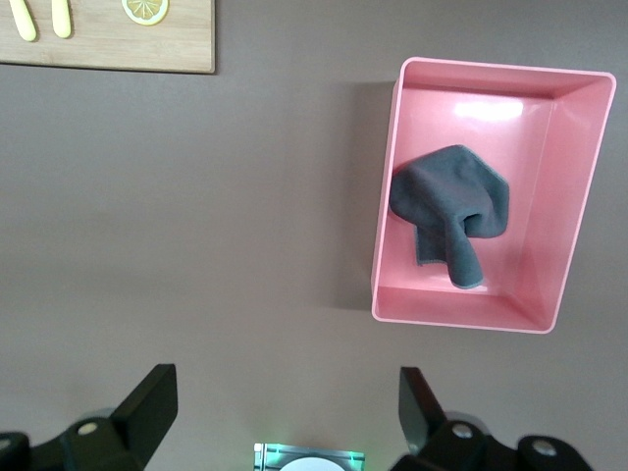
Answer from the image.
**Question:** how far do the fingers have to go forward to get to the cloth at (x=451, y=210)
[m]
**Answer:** 0.322 m

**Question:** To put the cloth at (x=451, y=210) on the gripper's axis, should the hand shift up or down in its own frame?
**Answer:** up

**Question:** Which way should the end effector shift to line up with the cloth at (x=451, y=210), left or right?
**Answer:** right

